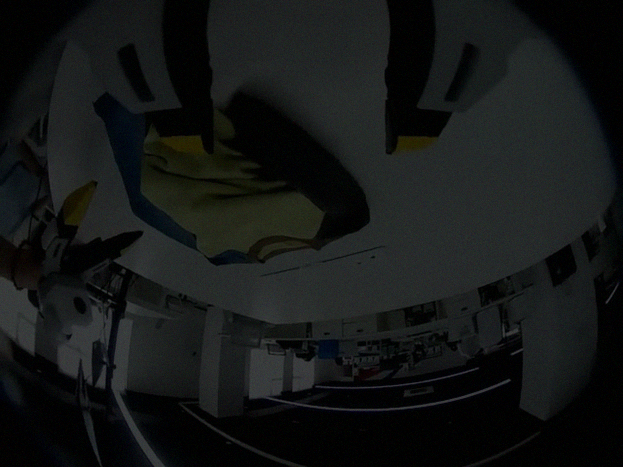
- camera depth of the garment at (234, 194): 16.5 cm.
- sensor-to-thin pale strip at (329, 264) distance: 39.9 cm.
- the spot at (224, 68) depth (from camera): 11.3 cm.
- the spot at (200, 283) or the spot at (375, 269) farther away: The spot at (200, 283).
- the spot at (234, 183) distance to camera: 16.4 cm.
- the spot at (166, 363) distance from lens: 306.9 cm.
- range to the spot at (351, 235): 31.8 cm.
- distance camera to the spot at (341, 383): 518.6 cm.
